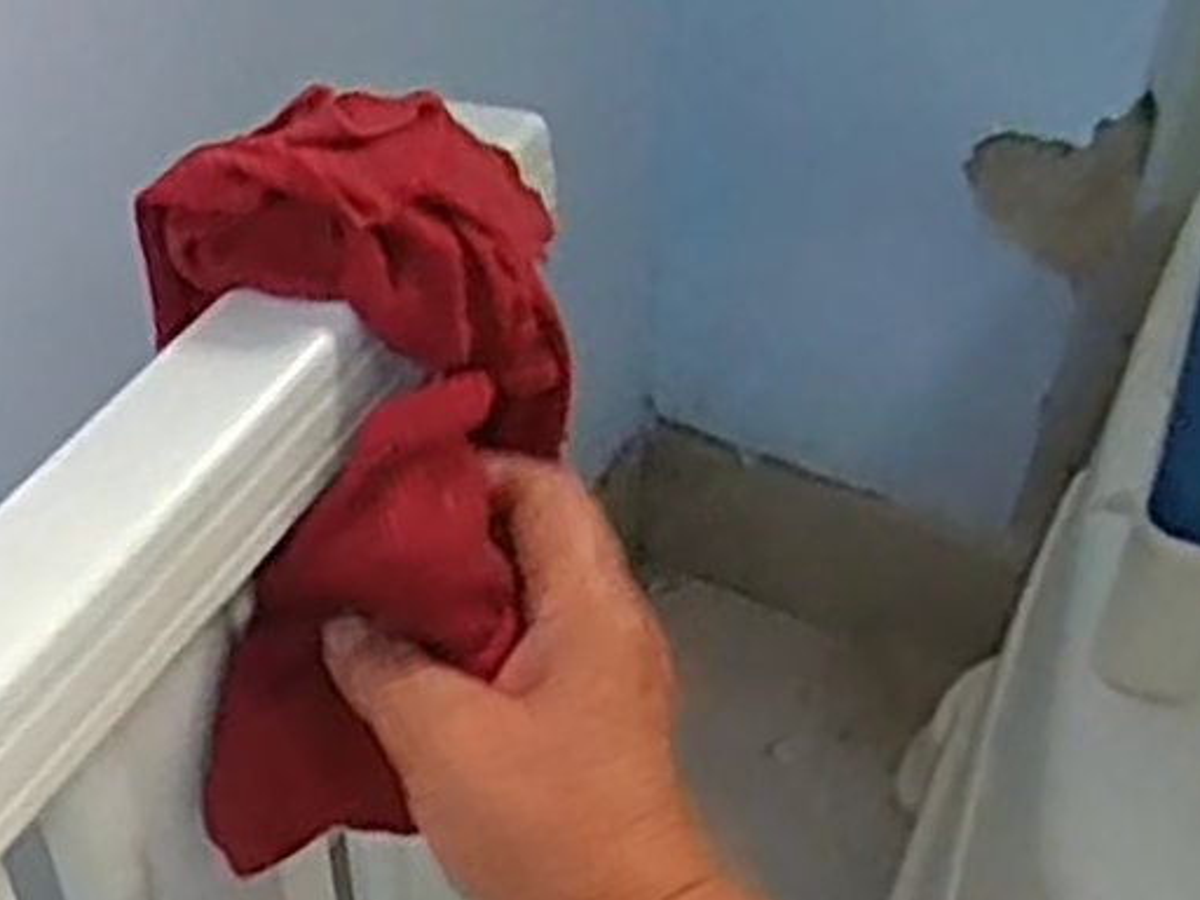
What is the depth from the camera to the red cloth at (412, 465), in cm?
45.4
